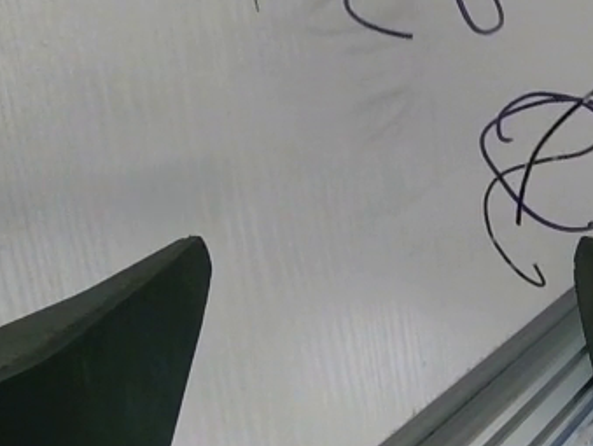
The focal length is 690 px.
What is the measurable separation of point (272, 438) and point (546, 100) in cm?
23.6

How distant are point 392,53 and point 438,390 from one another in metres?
0.168

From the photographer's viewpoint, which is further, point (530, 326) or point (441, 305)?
point (530, 326)

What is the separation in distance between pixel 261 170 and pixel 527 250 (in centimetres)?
20.0

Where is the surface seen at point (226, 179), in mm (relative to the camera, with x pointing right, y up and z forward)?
(-24, 15, 233)

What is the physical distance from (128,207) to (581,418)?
14.88 inches

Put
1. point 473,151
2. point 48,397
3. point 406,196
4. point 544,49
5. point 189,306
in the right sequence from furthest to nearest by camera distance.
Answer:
point 544,49 > point 473,151 > point 406,196 > point 189,306 > point 48,397

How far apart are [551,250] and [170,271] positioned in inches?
12.58

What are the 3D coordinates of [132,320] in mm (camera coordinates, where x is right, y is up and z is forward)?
(-26, -16, 113)

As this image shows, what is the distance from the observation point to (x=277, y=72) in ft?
0.785

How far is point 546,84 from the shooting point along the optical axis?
1.199 ft

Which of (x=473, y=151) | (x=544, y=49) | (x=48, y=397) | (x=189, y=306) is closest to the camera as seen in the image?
(x=48, y=397)

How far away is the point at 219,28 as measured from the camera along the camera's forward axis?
0.727 feet

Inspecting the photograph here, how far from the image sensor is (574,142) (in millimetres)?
398

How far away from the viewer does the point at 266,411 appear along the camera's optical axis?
0.262 m

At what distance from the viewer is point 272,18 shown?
23.5 centimetres

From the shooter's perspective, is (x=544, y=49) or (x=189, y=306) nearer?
(x=189, y=306)

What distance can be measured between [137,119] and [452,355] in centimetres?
20.7

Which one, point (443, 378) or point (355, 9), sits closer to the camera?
point (355, 9)

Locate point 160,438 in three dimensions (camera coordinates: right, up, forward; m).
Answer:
(-0.024, -0.038, 0.127)

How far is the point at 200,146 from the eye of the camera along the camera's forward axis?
224 mm

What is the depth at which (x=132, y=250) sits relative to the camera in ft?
0.705

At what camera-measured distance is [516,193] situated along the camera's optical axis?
1.182 ft
